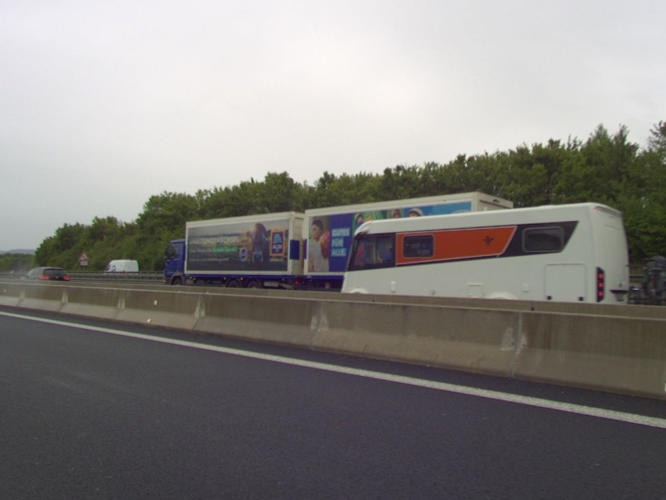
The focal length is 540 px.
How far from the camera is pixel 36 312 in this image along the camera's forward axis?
1718cm

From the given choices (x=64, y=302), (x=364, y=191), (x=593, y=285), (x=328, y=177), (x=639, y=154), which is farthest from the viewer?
(x=328, y=177)

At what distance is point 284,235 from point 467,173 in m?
38.3

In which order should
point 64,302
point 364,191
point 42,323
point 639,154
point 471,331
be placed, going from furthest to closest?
point 364,191
point 639,154
point 64,302
point 42,323
point 471,331

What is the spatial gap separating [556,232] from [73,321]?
1205 centimetres

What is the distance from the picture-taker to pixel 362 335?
8.37m

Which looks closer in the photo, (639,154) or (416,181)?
(639,154)

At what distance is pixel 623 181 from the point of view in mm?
44937

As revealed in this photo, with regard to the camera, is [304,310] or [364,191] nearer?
[304,310]

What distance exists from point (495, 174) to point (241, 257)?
36.9 metres

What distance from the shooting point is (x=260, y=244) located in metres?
23.5

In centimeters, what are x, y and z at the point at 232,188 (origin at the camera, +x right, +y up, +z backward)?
(-1471, 866, -7940)

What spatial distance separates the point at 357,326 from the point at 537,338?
286 cm

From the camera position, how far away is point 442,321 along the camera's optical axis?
24.6ft

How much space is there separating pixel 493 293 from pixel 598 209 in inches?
108

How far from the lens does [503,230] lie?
11.8 meters

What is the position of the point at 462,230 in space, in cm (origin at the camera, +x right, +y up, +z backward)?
(301, 45, -1248)

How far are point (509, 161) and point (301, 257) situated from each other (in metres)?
38.9

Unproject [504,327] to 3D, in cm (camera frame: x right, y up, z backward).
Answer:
(221, -97, -689)

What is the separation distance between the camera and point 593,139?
2147 inches

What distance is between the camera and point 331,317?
889cm

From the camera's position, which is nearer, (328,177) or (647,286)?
(647,286)

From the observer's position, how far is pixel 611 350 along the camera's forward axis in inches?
234
